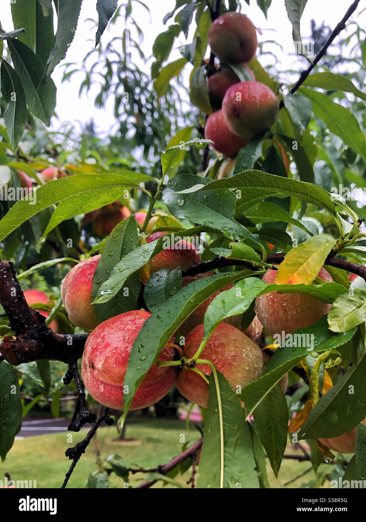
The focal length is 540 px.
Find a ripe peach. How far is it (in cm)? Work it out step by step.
Pixel: (116, 361)
Edge pixels: (98, 325), (149, 405)
Size in the image = √((149 − 98)² + (405 − 325)²) = 95 px
Physical size ≈ 6.7 cm
Distance = focal length × physical size ÷ size in the image = 540 × 6.7 ÷ 95 = 38.1 cm
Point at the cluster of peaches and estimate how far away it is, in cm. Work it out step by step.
Pixel: (235, 93)
Edge pixels: (233, 12), (237, 153)
Size in the image = √((237 − 233)² + (153 − 12)²) = 141 px
Physical size ≈ 15.8 cm
Distance = focal length × physical size ÷ size in the image = 540 × 15.8 ÷ 141 = 60.5 cm
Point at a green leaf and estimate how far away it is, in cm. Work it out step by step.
Pixel: (167, 327)
Edge pixels: (123, 413), (216, 274)
Size in the image = √((216 − 123)² + (413 − 274)²) = 167 px
Physical size ≈ 10.7 cm
Distance = focal length × physical size ÷ size in the image = 540 × 10.7 ÷ 167 = 34.6 cm
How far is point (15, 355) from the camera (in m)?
0.374
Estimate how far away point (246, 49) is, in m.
0.618
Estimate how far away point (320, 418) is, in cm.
37.5
